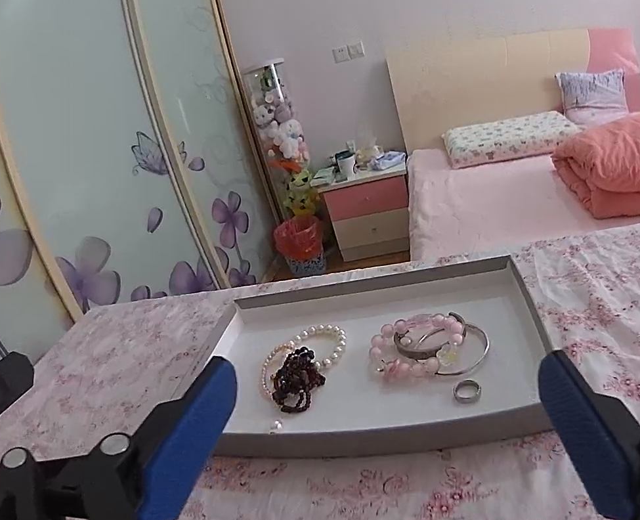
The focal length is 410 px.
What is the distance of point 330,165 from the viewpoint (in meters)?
2.340

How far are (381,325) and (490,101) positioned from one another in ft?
6.477

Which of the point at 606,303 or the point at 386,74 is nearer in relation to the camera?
the point at 606,303

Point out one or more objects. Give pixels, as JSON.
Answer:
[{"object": "pink bead bracelet", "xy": [412, 356]}, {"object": "silver ring", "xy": [465, 390]}]

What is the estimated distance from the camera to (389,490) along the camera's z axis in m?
0.237

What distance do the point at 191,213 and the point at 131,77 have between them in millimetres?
647

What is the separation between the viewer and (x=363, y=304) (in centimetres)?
43.8

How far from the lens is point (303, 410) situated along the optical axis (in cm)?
32.9

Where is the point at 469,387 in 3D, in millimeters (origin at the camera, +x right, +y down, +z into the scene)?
(115, 102, 294)

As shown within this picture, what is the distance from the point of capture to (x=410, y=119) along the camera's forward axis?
2.080 m

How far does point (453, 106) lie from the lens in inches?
78.59

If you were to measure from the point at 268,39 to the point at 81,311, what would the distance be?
1807 mm

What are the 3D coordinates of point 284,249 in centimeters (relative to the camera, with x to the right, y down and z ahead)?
(-19.0, -5.7, 216.5)

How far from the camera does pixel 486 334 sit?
1.089ft

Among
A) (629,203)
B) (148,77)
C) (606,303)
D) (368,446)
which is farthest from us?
(148,77)

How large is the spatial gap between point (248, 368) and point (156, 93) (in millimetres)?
1479

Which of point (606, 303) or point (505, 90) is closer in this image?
point (606, 303)

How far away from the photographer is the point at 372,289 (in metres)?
0.436
